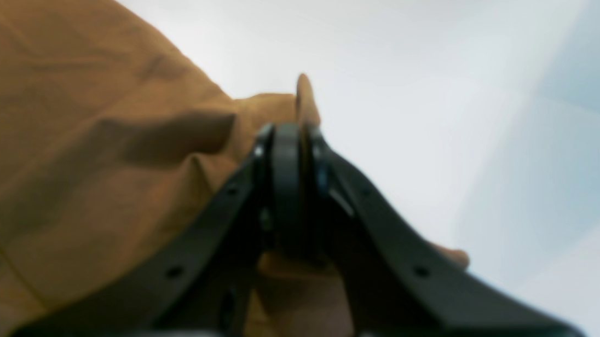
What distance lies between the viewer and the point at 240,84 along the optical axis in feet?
0.704

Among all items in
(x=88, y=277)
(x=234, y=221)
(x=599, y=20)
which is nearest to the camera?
(x=234, y=221)

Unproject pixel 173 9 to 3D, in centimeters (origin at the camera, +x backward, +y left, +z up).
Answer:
(-22.6, 9.5, 12.0)

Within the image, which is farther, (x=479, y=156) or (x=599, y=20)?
(x=599, y=20)

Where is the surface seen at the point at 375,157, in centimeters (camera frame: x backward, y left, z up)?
(-21.4, -5.4, 0.8)

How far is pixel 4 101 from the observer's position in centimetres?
18.0

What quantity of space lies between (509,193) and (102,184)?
0.880 ft

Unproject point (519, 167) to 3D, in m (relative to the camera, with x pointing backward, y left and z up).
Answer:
(-0.231, -0.169, 0.001)

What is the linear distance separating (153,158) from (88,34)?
110mm

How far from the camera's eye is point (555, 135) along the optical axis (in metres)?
0.247

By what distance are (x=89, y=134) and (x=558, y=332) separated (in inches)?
7.68

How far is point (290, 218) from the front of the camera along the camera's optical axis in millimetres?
97

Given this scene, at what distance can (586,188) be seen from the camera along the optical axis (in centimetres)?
23.5

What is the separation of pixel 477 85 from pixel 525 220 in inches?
4.47

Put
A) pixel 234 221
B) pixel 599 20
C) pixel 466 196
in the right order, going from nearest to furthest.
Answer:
pixel 234 221 → pixel 466 196 → pixel 599 20

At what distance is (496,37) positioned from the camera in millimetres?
273

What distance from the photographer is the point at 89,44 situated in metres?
0.200

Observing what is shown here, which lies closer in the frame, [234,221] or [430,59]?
[234,221]

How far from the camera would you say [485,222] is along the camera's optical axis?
21.1cm

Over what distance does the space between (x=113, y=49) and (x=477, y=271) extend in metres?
0.285

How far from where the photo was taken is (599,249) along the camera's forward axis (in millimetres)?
219

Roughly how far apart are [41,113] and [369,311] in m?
0.215

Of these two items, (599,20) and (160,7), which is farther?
(599,20)
